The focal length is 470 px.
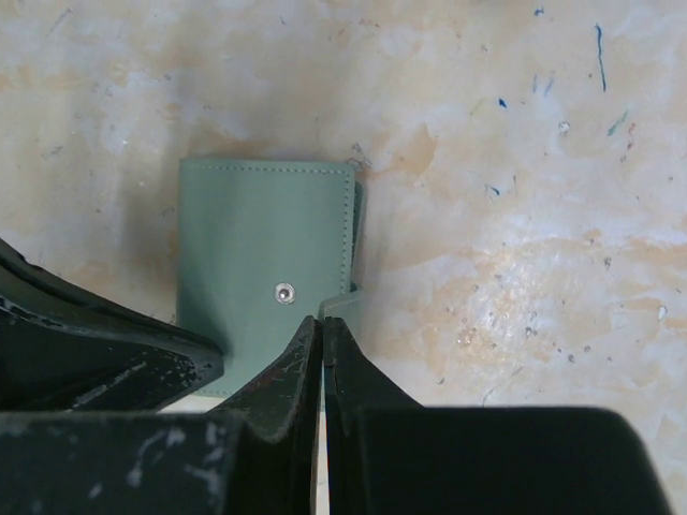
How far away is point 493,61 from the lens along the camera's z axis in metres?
0.182

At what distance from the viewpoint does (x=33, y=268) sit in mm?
149

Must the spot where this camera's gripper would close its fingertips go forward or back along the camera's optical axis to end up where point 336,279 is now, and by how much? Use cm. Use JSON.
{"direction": "forward", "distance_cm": 3.5}

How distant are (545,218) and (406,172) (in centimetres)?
5.9

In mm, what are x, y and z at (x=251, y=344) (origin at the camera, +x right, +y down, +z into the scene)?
(-38, 37, 194)

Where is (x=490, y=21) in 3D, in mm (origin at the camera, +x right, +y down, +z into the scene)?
(57, -92, 180)

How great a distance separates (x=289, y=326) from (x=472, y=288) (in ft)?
0.258

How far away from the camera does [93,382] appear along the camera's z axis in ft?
0.512

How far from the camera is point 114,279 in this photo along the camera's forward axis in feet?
0.716

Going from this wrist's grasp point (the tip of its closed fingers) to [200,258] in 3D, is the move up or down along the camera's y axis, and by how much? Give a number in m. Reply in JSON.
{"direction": "up", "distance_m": 0.021}

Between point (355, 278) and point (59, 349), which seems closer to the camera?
point (59, 349)

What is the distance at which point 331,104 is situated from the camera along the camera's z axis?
0.193m

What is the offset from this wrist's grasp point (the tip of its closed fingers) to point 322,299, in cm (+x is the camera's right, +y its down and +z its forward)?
(-0.3, -0.5, 3.6)

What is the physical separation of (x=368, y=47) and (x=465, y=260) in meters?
0.095

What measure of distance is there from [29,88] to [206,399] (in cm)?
16.5

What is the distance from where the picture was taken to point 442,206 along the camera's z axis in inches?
7.60

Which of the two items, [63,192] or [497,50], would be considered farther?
[63,192]

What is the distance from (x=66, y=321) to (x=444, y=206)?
14.3cm

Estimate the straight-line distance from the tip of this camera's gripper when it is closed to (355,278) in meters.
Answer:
0.056

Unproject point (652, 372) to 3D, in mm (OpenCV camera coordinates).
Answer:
(128, 48, 192)

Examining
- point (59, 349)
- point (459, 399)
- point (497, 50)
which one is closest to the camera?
point (59, 349)

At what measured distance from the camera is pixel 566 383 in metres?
0.197

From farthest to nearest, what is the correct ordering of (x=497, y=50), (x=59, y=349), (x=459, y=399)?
(x=459, y=399) → (x=497, y=50) → (x=59, y=349)

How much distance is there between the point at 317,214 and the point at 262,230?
0.023 meters

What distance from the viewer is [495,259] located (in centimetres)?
19.4

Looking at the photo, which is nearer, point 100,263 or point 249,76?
point 249,76

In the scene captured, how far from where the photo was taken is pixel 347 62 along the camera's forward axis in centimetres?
18.9
